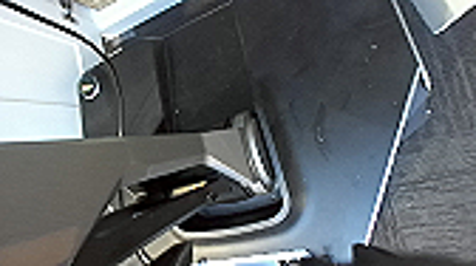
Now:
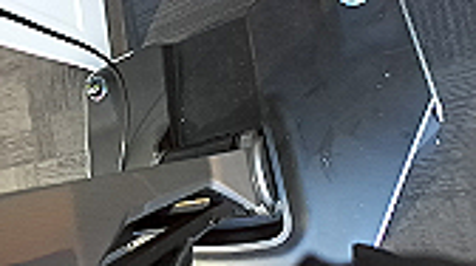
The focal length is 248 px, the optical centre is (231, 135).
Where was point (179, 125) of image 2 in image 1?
[174, 117]
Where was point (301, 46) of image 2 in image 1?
[288, 27]
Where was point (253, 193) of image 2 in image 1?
[250, 173]
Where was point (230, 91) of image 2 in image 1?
[222, 79]
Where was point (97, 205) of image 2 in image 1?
[89, 165]
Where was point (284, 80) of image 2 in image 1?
[274, 62]
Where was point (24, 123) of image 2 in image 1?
hidden
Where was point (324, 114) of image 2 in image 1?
[315, 92]
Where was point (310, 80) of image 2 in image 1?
[299, 60]
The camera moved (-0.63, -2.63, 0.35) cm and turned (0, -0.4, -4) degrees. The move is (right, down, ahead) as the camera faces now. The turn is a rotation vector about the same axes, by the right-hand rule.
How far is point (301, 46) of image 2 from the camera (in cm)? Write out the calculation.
In image 1: (288, 27)
Lens distortion: small
Without the rotation = (288, 27) rotated by (0, 0.4, 4) degrees = (297, 31)
Disparity in y = 31 - 46 = -15 px
Pixels from centre = 31 - 135 = -104 px
Depth = (focal length · move down - pixels from centre · move ahead) / disparity = (248 · (-2.63) - (-104) · 0.35) / (-15) = (-652.24 - (-36.4)) / (-15) = -615.84 / (-15) = 41.1 cm
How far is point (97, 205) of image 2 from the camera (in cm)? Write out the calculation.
In image 1: (89, 165)
Lens distortion: small
Without the rotation = (89, 165) rotated by (0, 0.4, 4) degrees = (90, 155)
Disparity in y = 155 - 205 = -50 px
Pixels from centre = 155 - 135 = 20 px
Depth = (focal length · move down - pixels from centre · move ahead) / disparity = (248 · (-2.63) - 20 · 0.35) / (-50) = (-652.24 - 7) / (-50) = -659.24 / (-50) = 13.2 cm
